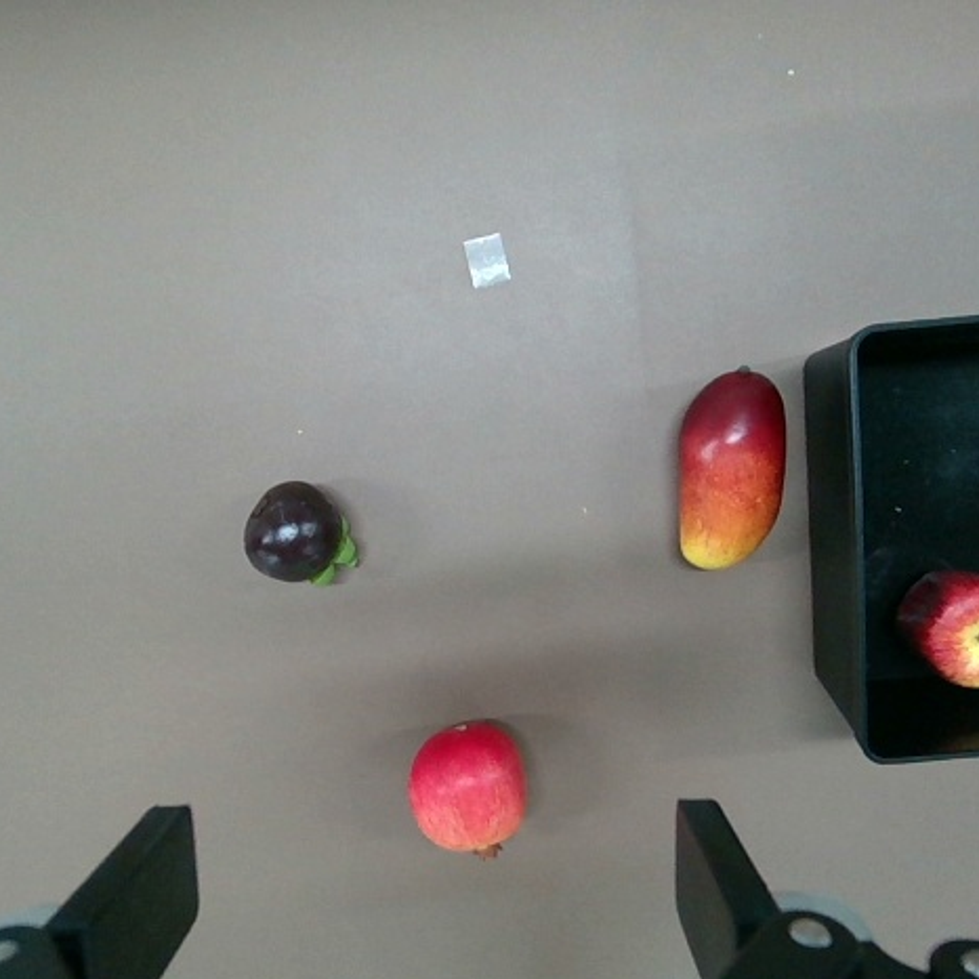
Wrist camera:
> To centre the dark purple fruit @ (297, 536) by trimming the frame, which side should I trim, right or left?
right
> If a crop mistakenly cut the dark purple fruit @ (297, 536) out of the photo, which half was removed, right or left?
left
